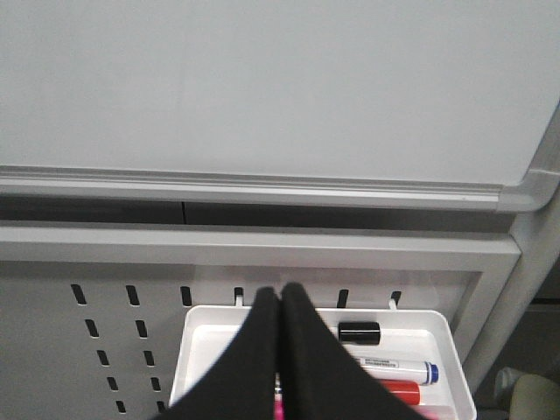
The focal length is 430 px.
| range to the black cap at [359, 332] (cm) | 32.3 |
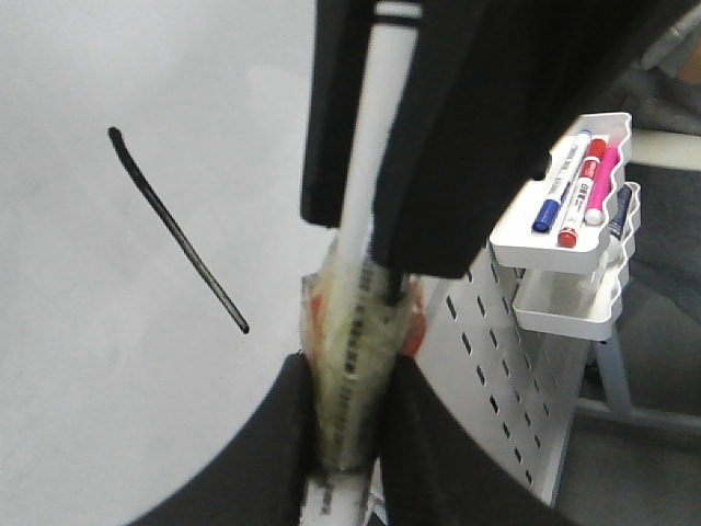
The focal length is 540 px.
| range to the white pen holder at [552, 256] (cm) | 44.0 |
